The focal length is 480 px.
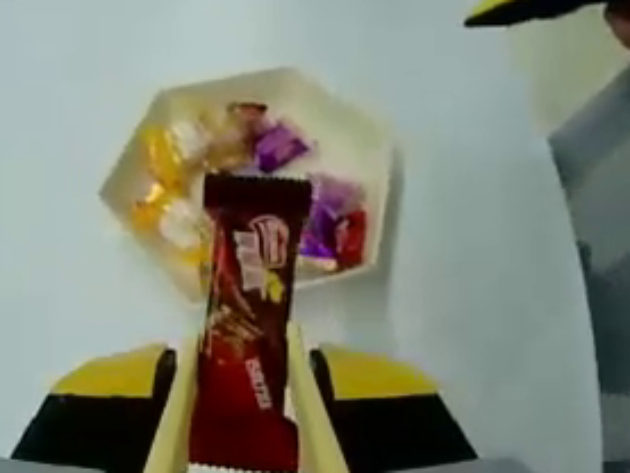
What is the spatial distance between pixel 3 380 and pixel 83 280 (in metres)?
0.097

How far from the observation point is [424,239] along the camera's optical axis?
35.7 cm

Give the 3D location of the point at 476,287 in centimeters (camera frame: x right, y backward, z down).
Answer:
(11.9, -34.0, 4.1)

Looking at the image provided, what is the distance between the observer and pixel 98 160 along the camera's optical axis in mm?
373

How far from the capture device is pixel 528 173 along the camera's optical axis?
0.396 meters

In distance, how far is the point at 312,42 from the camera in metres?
0.465

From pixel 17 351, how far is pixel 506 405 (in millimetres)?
336

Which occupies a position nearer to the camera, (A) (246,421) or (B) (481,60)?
(A) (246,421)

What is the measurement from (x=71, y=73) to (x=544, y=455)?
536 millimetres

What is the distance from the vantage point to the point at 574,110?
155.6 cm

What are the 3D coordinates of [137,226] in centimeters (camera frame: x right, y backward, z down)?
(-12.3, -32.0, -0.5)

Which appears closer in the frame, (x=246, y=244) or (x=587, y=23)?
(x=246, y=244)

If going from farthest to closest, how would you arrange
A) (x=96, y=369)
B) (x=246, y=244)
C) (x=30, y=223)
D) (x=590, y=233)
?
(x=590, y=233)
(x=30, y=223)
(x=246, y=244)
(x=96, y=369)

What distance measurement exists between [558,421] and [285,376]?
256 mm

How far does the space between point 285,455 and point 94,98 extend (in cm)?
39.5

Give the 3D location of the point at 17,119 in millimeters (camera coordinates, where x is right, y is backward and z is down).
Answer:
(-286, -389, -105)

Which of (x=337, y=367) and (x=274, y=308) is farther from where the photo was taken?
(x=274, y=308)

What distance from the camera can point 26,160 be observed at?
367 mm

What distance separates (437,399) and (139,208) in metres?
0.289

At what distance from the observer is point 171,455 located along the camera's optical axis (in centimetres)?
7.1

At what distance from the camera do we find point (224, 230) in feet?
0.524

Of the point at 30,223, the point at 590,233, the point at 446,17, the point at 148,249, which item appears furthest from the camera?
the point at 446,17

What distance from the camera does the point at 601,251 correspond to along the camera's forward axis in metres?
0.375
